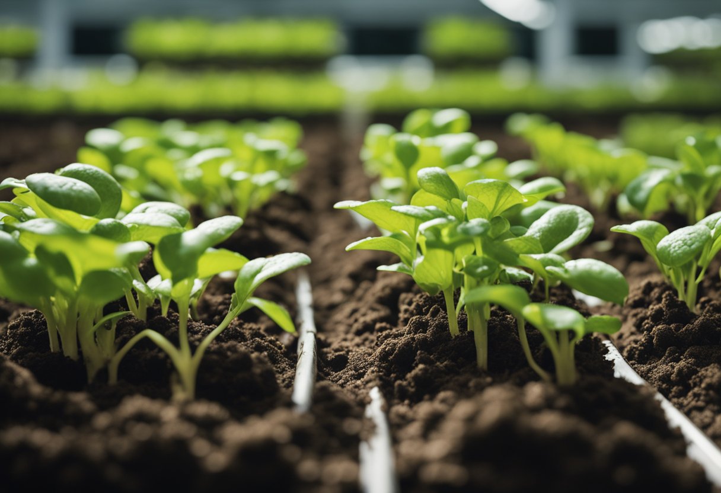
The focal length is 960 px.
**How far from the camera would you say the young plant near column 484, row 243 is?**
32.0 cm.

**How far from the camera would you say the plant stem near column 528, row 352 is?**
32.2 cm.

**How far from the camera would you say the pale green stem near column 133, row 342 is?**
31.4 cm.

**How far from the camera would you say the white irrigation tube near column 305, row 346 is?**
37.7 cm.

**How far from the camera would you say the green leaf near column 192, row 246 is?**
29.6 cm.

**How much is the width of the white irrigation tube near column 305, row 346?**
0.7 cm.

